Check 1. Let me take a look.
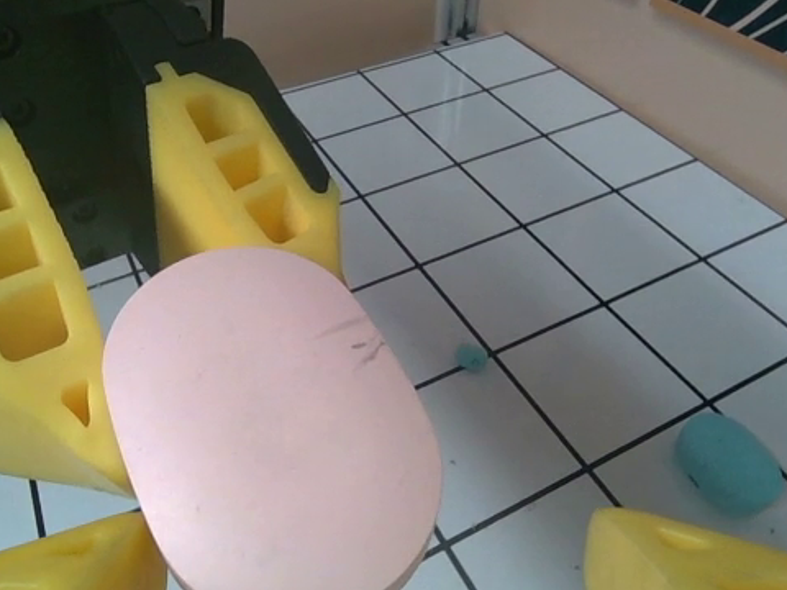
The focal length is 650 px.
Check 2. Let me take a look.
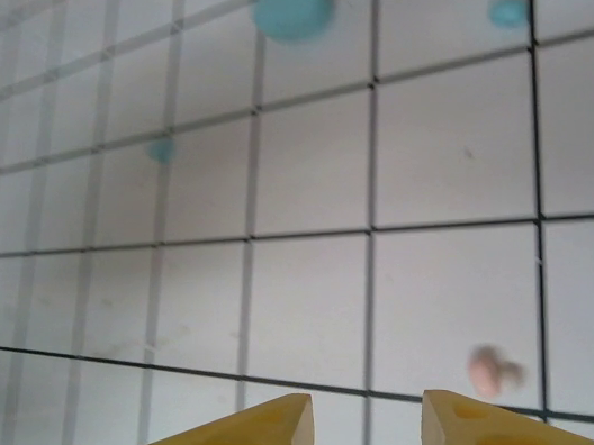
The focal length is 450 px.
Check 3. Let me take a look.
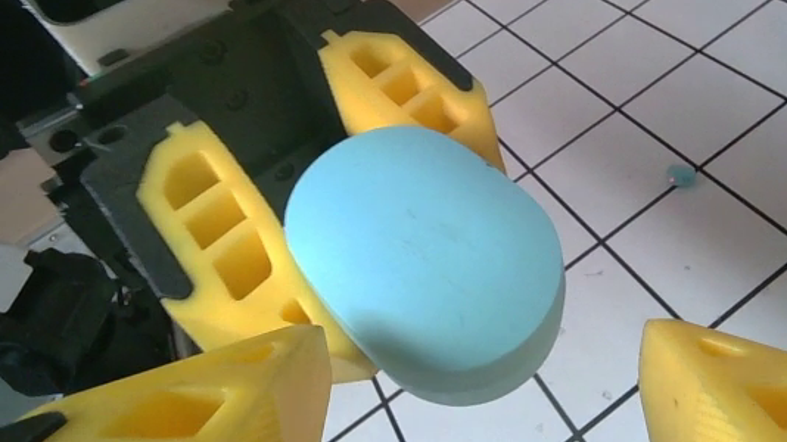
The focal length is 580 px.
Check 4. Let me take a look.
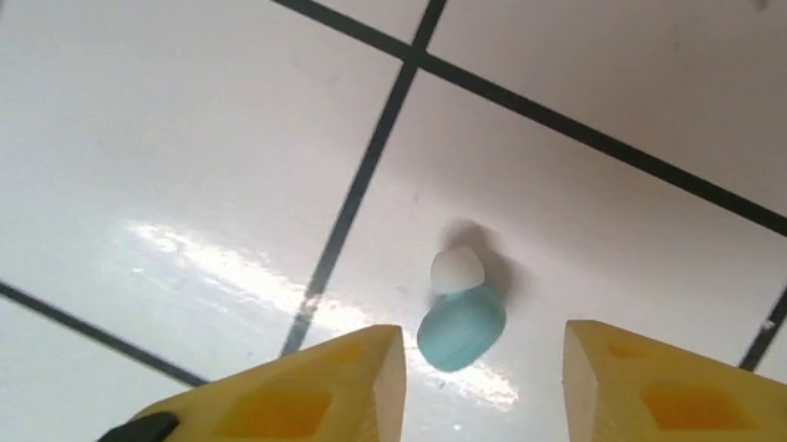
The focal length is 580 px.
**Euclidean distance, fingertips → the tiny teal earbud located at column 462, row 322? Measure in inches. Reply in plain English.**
That's about 1.4 in.

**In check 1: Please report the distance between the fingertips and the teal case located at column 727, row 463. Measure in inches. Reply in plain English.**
About 13.4 in from the teal case located at column 727, row 463.

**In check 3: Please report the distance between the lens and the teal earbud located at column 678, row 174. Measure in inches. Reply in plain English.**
Estimated at 18.1 in.

